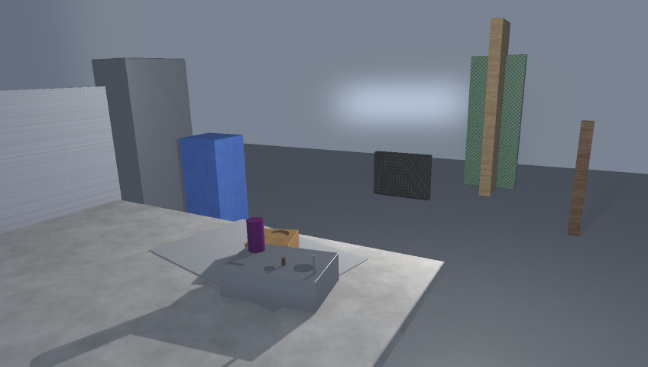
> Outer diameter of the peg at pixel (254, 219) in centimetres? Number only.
3.6
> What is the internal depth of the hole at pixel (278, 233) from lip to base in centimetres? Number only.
0.4
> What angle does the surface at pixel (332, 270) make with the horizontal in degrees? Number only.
90
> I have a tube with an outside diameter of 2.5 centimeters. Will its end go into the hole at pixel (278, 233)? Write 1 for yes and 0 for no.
1
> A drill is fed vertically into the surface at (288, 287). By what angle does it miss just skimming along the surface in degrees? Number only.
0
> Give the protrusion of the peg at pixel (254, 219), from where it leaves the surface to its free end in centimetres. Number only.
6.7
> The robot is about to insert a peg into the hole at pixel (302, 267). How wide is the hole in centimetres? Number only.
3.8
